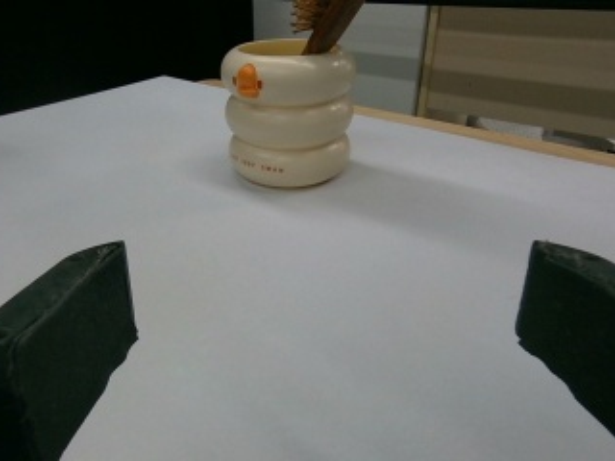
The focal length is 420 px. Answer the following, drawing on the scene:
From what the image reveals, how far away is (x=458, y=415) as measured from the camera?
171mm

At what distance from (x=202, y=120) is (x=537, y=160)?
1.156 ft

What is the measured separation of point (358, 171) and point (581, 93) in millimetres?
1194

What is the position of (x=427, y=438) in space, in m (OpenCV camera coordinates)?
(0.046, 0.080, 0.162)

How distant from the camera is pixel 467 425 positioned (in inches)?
6.58

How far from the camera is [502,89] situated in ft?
4.419

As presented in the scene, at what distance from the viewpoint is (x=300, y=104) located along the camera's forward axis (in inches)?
11.68

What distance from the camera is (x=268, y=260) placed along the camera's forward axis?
0.258 m

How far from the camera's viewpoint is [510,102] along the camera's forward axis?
135.6 centimetres

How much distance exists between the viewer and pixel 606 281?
7.7cm

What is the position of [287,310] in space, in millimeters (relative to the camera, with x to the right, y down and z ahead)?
(-11, 42, 221)

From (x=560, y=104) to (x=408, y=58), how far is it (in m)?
0.487

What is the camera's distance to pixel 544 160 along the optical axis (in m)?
0.381

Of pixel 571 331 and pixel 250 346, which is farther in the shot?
pixel 250 346

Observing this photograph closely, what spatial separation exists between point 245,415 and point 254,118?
0.210 m

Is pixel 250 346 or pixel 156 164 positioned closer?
pixel 250 346

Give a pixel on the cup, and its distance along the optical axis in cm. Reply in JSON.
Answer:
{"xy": [289, 114], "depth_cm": 30.1}

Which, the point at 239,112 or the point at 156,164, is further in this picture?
the point at 156,164

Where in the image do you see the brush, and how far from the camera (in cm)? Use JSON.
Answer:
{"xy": [327, 20], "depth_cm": 27.4}
